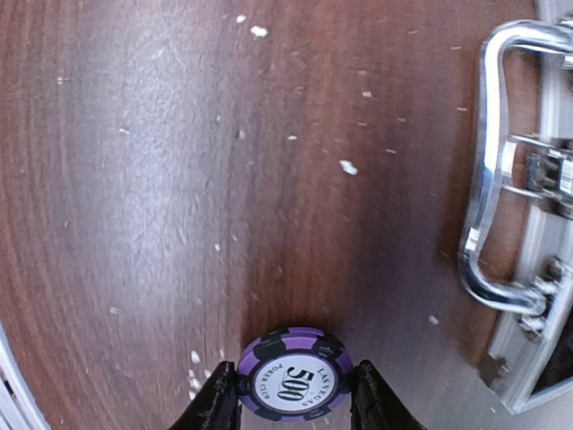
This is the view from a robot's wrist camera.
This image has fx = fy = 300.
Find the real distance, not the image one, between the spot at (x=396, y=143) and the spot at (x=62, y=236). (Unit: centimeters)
12.1 cm
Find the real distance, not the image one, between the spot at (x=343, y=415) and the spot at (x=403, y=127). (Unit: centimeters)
12.4 cm
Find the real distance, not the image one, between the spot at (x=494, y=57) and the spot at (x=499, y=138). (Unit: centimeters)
2.9 cm
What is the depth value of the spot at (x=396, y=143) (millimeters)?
92 mm
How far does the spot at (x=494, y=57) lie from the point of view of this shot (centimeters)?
7.8 cm
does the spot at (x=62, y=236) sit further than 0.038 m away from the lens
Yes
